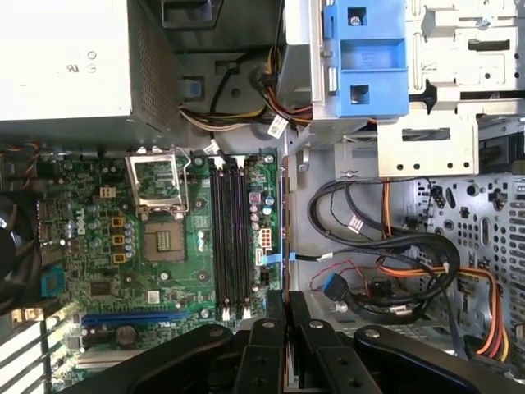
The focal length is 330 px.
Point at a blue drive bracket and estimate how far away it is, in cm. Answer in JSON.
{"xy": [365, 57], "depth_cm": 18.3}
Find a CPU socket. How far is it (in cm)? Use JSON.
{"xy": [160, 193], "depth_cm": 33.0}
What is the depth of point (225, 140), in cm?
33.9
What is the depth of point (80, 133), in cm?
23.5
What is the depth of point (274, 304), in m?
0.141
